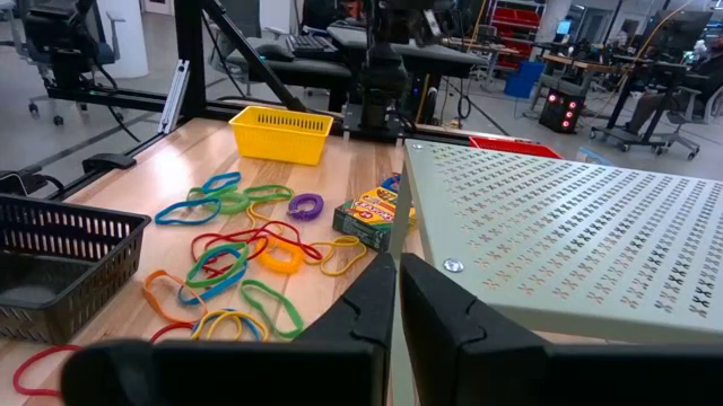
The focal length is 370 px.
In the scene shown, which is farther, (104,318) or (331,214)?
(331,214)

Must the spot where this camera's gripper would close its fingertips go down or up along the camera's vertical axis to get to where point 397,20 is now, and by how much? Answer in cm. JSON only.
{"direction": "up", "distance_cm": 31.1}

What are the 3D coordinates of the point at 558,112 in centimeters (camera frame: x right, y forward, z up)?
(254.1, 471.0, 120.8)

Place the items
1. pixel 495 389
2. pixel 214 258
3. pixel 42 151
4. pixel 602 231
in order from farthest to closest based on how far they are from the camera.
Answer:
pixel 42 151, pixel 214 258, pixel 602 231, pixel 495 389

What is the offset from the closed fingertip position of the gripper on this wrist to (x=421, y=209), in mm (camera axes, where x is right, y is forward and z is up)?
(25, 110, 16)

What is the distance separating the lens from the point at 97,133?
2.71 m

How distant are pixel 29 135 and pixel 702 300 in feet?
11.30

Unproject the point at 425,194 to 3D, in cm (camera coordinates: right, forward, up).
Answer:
(4.1, 23.7, 0.7)

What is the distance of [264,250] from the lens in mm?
381

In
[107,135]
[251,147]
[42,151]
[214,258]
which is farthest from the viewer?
[107,135]

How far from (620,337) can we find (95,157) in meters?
0.60

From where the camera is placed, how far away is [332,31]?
141.1cm

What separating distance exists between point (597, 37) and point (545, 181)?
5.44m

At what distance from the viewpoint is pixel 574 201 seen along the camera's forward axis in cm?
26.1

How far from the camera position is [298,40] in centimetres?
134.6

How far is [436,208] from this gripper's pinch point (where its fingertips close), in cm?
12.0

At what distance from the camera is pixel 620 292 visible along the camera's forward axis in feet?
0.56

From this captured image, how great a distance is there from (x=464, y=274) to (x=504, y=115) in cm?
533.5

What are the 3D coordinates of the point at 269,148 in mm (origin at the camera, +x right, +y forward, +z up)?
(-146, 581, 91)

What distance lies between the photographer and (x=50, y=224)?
32.1cm

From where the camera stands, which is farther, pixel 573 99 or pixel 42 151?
pixel 573 99

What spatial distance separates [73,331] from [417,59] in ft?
3.44

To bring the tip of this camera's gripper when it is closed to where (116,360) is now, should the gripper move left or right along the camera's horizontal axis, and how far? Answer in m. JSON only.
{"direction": "left", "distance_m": 0.034}

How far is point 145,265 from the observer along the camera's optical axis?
0.34 m

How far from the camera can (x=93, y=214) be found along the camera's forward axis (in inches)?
12.51

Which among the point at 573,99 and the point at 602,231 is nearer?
the point at 602,231

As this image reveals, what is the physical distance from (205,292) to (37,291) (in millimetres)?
128
